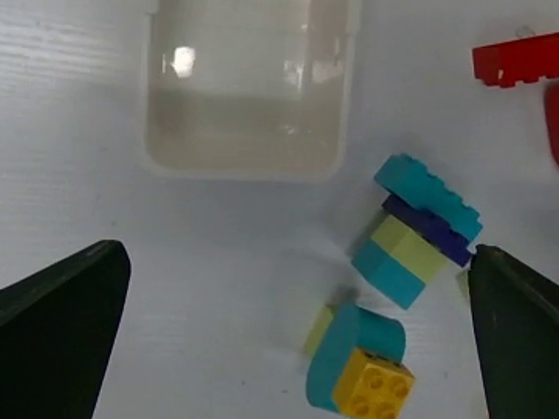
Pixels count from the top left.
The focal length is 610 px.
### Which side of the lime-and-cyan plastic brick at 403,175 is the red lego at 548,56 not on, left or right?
left

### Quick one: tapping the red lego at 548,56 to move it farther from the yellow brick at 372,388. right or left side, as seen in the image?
left

